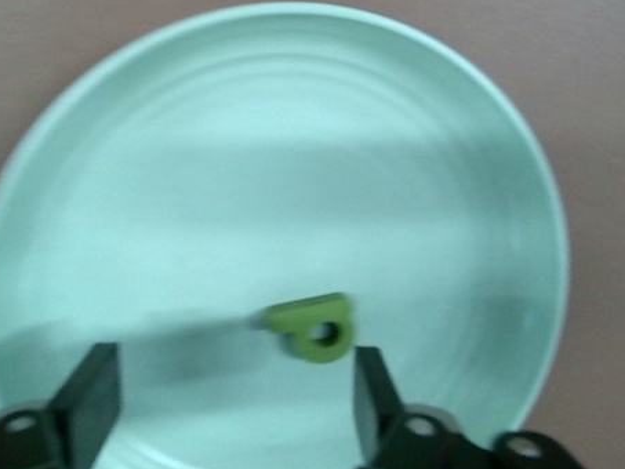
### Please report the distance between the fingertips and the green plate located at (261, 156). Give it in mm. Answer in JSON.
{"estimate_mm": 70}

